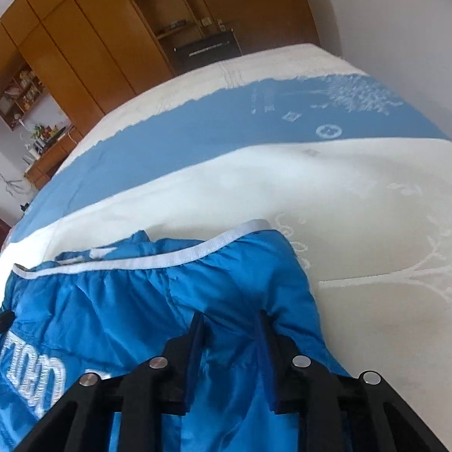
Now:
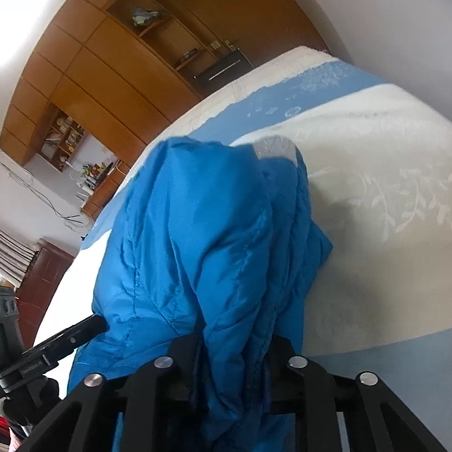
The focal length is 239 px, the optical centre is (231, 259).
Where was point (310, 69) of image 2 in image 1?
[336, 75]
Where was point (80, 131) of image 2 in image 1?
[40, 88]
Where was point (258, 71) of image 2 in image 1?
[255, 57]
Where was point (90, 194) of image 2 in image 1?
[37, 159]
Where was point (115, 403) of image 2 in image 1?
on the gripper
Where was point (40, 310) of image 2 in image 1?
out of view
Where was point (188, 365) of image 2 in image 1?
on the gripper
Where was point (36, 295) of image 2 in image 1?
out of view
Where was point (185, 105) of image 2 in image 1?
[155, 78]
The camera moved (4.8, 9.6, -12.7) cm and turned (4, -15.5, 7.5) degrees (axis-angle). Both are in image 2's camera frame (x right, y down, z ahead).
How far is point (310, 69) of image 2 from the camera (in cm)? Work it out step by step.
In image 1: (336, 75)
Lens distortion: too large to triangulate
Depth ≈ 41.9 cm
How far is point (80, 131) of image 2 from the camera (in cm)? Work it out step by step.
In image 1: (40, 88)
Lens distortion: too large to triangulate
Depth ≈ 211.4 cm
